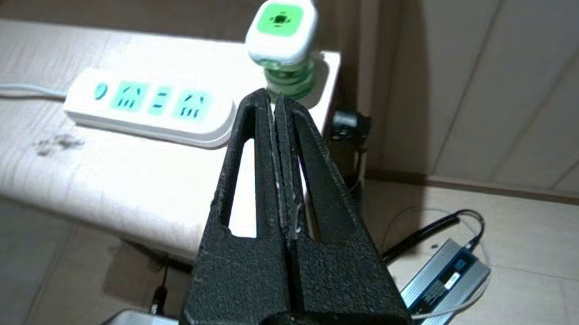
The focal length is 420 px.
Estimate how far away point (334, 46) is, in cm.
44.0
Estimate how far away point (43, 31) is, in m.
0.537
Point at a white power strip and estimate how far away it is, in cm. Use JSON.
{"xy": [156, 106], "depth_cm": 40.2}
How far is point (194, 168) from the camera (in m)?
0.379
